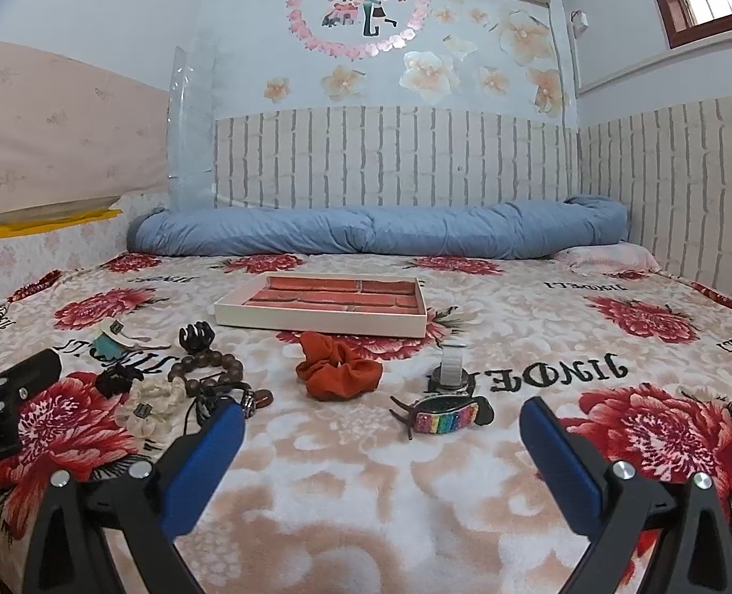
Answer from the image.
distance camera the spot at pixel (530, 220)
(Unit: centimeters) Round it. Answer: About 104 cm.
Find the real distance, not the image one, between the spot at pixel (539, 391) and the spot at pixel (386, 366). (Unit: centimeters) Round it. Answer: Close to 18 cm.
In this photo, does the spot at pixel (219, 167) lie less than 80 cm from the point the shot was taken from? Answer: no
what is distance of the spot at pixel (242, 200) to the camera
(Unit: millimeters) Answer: 1491 mm.
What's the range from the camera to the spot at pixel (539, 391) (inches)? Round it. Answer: The depth is 13 in.
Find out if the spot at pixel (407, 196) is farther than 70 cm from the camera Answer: yes
